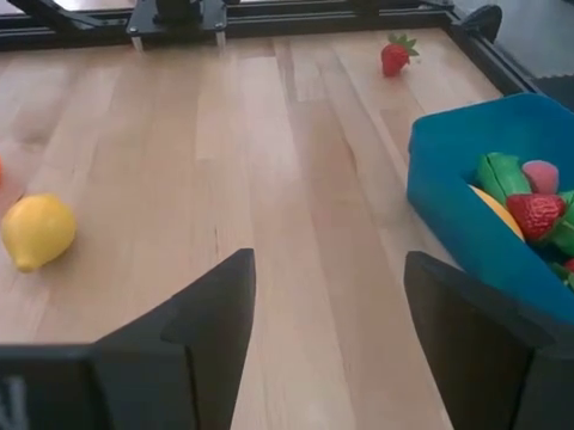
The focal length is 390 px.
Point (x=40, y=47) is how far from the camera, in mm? 506
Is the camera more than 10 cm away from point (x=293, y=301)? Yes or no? yes
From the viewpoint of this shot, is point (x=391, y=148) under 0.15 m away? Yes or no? no
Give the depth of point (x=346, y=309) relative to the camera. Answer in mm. 256
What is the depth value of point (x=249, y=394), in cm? 22.1
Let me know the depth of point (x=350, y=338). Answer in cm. 24.3
